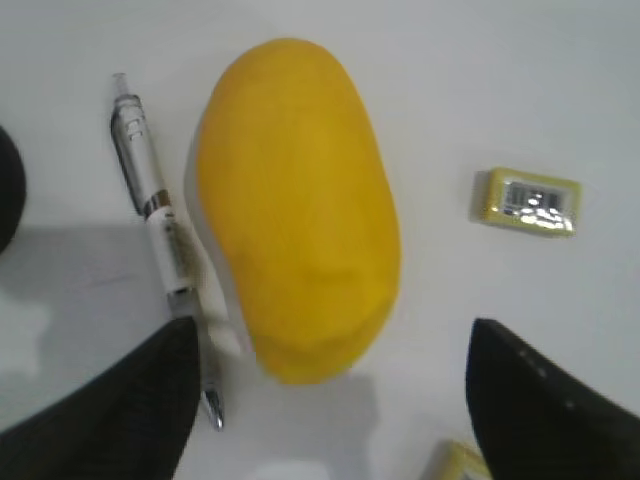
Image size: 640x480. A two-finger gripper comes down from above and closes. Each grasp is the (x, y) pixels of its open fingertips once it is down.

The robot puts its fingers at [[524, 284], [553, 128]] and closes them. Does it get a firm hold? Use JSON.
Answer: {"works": true}

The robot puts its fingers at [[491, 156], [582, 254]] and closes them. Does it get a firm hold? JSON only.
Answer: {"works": false, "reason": "slips"}

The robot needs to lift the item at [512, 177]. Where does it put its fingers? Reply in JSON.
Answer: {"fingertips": [[518, 259], [539, 148]]}

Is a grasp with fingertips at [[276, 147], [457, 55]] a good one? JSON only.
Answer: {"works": false, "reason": "finger_hits_object"}

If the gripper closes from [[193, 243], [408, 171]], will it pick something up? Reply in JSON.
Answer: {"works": true}

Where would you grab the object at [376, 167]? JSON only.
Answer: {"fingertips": [[190, 245], [411, 165]]}

